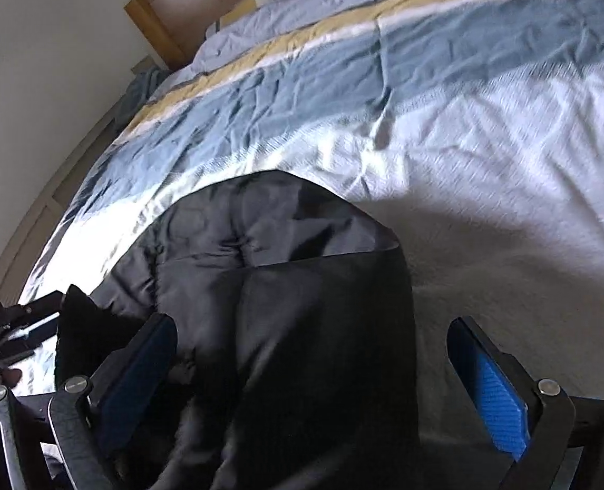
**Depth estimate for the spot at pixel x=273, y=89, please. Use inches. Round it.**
around 20 inches

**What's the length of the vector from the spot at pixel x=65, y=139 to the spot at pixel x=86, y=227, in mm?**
around 1005 millimetres

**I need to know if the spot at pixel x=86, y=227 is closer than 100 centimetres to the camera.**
yes

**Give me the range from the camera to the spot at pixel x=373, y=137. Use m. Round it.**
around 0.31 metres

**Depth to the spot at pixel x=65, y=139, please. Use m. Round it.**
around 1.21 metres

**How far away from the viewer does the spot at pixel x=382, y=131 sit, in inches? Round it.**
around 12 inches

